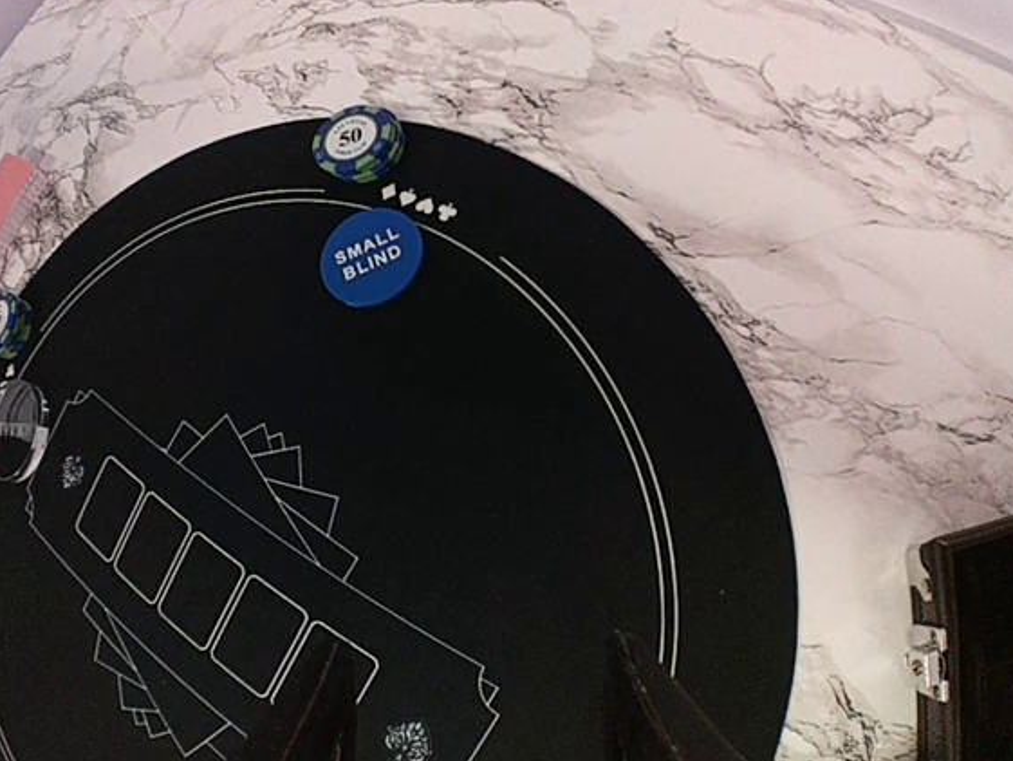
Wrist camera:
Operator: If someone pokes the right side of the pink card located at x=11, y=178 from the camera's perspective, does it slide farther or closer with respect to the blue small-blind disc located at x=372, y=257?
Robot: Farther
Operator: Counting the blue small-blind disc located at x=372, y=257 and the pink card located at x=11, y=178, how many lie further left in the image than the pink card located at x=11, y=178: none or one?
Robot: None
